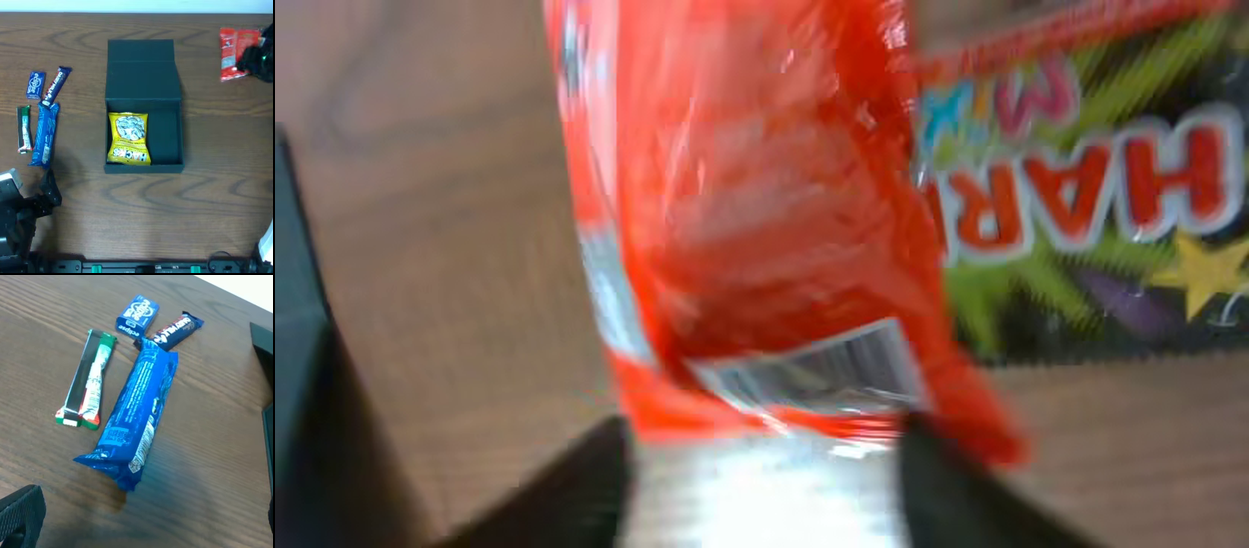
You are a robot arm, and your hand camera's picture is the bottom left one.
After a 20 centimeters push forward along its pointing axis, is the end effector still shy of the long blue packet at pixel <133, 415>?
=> No
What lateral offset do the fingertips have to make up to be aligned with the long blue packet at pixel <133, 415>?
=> My estimate is 0.7 inches left.
